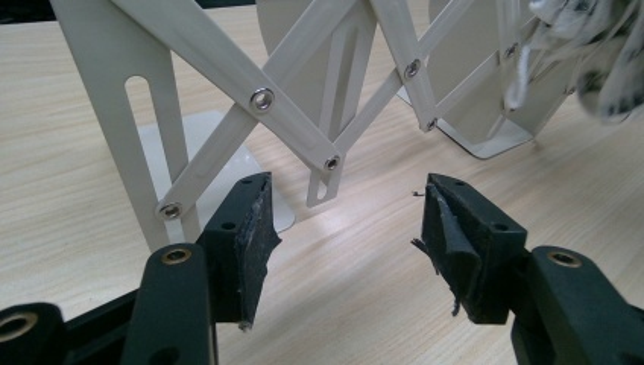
Q1. Could you tell me how far apart pixel (255, 168) and pixel (208, 117) really are, in millimeters? Reply in plain English.
A1. The segment joining pixel (255, 168) and pixel (208, 117) has a length of 72 mm.

Q2. Could you tell me how far apart pixel (148, 19) and pixel (263, 241) really are, in millimeters? Reply in plain English.
A2. The segment joining pixel (148, 19) and pixel (263, 241) has a length of 66 mm.

Q3. Could you tell me how far apart pixel (430, 227) and pixel (29, 165) really are, in millimeters? Reply in plain English.
A3. The segment joining pixel (430, 227) and pixel (29, 165) has a length of 257 mm.

Q4. the depth at pixel (509, 168), in millimeters? Reply in plain English.
A4. Measured from the camera, pixel (509, 168) is 283 mm away.

Q5. How much greater is the camera distance to pixel (29, 165) than to pixel (263, 241), in millimeters? Reply in plain English.
A5. Relative to the camera, pixel (29, 165) is deeper than pixel (263, 241) by 124 mm.

